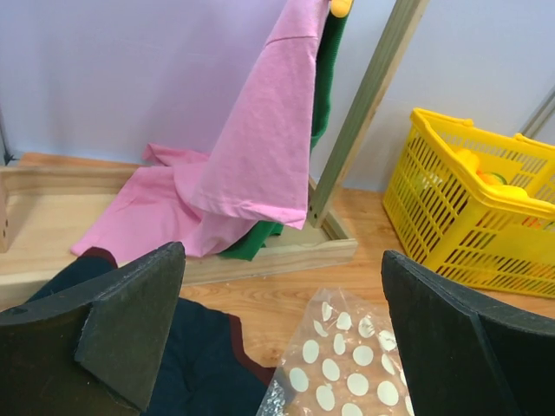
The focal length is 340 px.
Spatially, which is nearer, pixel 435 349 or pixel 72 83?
pixel 435 349

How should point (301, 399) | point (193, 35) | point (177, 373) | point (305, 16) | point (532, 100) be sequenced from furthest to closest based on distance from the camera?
point (532, 100), point (193, 35), point (301, 399), point (177, 373), point (305, 16)

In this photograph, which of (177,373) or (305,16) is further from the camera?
(177,373)

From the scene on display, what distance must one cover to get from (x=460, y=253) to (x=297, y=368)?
370mm

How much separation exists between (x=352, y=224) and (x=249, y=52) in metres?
0.409

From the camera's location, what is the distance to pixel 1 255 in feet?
1.488

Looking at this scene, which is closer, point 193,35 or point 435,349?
point 435,349

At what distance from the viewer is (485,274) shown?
65.7 centimetres

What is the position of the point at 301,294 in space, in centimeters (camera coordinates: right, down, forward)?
(3.0, 13.7, 56.0)

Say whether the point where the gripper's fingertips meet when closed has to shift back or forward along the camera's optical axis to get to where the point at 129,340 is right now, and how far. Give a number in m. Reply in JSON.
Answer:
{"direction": "back", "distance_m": 0.050}

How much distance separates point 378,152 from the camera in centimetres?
84.5

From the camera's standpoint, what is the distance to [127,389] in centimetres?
9.9

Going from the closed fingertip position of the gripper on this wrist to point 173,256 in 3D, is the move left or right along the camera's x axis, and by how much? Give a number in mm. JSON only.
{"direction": "left", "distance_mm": 44}

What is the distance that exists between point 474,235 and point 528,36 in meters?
0.496

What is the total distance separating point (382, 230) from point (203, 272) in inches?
17.21

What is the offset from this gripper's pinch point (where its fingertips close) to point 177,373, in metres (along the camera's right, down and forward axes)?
(-0.120, 0.168, 0.236)

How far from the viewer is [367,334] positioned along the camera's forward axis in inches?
20.02

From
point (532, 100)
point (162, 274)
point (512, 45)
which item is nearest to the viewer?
point (162, 274)

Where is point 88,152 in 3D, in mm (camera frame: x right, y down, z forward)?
(-393, -119, 677)

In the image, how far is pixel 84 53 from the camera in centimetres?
56.6

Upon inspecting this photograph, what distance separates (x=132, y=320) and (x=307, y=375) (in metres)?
0.386

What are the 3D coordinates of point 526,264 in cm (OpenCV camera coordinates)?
(46.8, 10.3, 64.1)

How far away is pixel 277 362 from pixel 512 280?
1.717 feet

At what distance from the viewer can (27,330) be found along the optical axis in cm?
6.0

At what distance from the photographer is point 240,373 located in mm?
402

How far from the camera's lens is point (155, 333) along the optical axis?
120 mm

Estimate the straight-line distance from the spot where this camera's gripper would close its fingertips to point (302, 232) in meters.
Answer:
0.524
